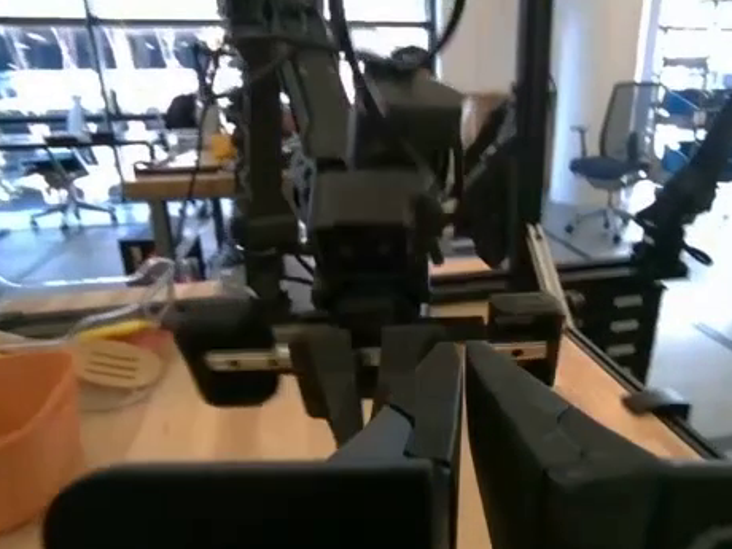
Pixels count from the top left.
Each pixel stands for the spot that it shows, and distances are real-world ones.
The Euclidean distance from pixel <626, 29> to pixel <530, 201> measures 381.6 centimetres.
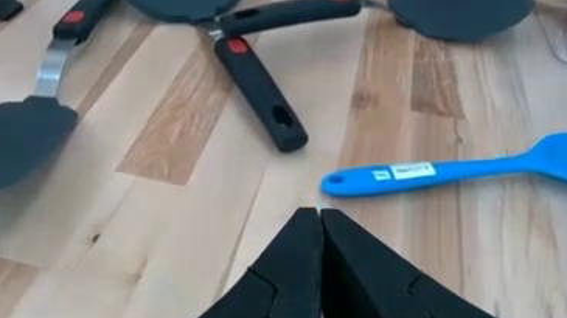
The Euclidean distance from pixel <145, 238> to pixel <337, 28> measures 26.5 centimetres.
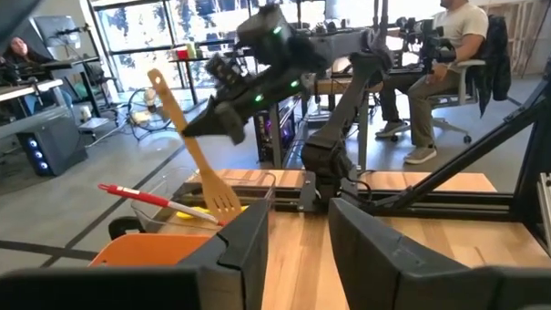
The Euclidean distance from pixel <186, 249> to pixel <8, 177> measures 376.2 centimetres.
